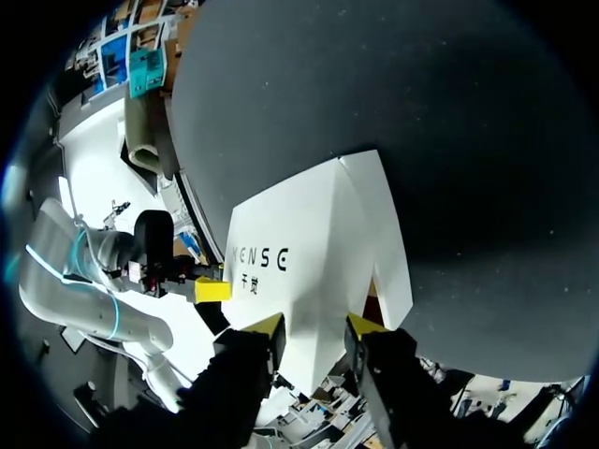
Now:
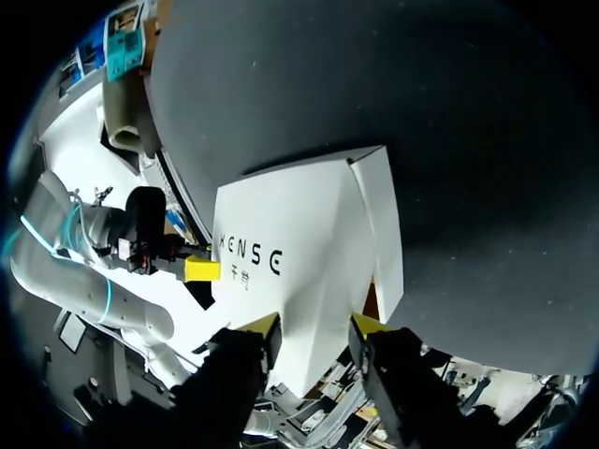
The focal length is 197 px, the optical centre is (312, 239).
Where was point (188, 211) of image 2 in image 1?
[203, 234]
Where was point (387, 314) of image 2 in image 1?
[394, 324]
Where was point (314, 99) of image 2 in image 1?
[316, 115]
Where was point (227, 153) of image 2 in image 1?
[241, 172]
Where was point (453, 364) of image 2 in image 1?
[468, 392]
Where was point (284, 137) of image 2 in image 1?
[291, 152]
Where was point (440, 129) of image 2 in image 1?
[426, 127]
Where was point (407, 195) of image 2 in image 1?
[404, 197]
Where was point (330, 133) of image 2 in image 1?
[331, 145]
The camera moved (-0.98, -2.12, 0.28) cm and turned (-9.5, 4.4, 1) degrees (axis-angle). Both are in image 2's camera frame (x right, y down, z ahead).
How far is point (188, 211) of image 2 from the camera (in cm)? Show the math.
In image 1: (203, 234)
Lens distortion: too large to triangulate
Depth ≈ 113.4 cm
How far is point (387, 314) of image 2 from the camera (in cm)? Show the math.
In image 1: (394, 324)
Lens distortion: too large to triangulate
Depth ≈ 14.7 cm
